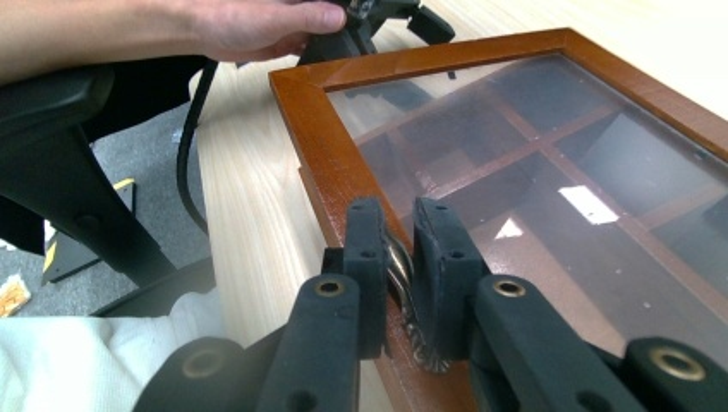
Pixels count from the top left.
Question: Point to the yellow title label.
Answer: I don't see any yellow title label in this image.

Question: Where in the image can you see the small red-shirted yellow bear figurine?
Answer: I'd need a view that shows the small red-shirted yellow bear figurine, and this one doesn't.

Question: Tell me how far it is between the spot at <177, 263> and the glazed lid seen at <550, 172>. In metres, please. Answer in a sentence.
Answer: The direct distance between the spot at <177, 263> and the glazed lid seen at <550, 172> works out to 1.256 m.

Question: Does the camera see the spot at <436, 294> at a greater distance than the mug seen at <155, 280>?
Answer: I don't see the mug anywhere in the frame.

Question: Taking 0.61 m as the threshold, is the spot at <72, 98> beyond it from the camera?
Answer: No

